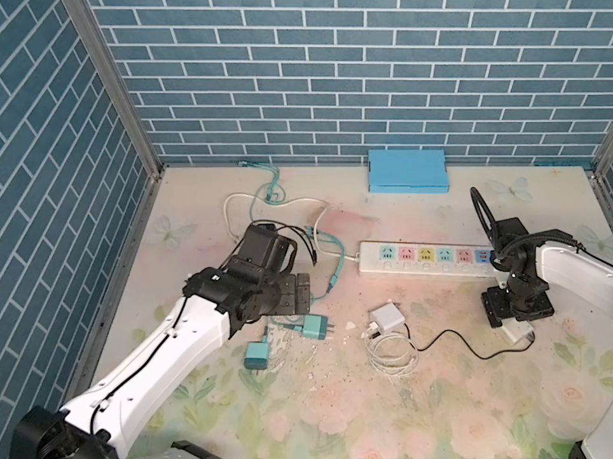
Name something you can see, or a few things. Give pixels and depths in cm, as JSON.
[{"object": "teal plug adapter with prongs", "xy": [316, 325], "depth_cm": 92.3}, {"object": "teal square charger", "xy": [256, 354], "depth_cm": 88.6}]
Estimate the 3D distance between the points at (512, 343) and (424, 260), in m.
0.24
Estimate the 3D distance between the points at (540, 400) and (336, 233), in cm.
54.1
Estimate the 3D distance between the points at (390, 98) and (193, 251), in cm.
58.4
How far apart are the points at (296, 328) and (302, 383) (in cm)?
10.3
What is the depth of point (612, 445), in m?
0.61
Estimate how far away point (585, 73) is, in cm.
106.9
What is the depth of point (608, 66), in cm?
105.4
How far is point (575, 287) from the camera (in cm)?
62.5
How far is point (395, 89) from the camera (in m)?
1.10
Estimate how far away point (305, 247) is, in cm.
68.7
